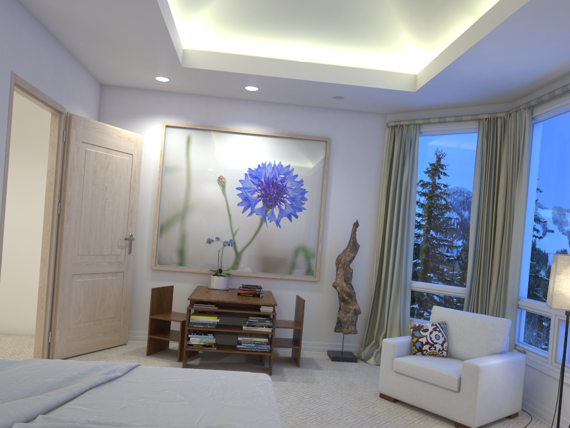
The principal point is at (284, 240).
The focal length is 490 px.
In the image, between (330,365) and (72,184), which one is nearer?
(72,184)

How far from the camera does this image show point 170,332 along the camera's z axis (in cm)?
461

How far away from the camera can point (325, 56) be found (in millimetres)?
4257

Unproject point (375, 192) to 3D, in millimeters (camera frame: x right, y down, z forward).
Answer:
(935, -495, 5094)

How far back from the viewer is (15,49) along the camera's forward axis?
10.1ft

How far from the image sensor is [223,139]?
16.2ft

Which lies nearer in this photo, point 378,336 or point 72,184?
point 72,184

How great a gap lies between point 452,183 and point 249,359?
8.36ft

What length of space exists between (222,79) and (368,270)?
2357 mm

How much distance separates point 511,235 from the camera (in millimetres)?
4114

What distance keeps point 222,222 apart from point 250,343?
53.9 inches

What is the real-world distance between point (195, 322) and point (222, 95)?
7.40ft

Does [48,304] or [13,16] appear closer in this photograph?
[13,16]

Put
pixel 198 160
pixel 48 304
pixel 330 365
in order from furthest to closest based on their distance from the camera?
pixel 198 160 > pixel 330 365 > pixel 48 304

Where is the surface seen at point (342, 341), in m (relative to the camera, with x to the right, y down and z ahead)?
(0.59, 1.04, 5.10)

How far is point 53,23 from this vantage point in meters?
3.38

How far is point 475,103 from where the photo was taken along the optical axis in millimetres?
4466

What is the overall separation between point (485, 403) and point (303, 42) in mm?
3104

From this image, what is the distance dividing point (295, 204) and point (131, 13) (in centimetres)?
244

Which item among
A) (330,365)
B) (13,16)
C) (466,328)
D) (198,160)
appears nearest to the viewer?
(13,16)

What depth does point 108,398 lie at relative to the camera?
1.84 meters

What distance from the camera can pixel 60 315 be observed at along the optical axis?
4.03m

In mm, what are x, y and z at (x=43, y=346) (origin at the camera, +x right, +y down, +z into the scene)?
(-1938, 849, 3958)
